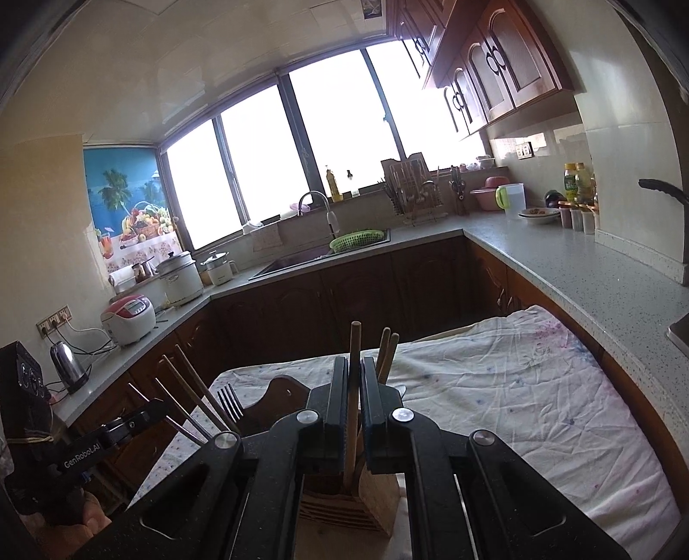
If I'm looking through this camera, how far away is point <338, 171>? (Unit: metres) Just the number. 1.7
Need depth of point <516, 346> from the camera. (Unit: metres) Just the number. 0.4
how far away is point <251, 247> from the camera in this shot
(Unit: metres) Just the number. 1.8
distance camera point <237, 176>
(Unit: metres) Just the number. 1.9
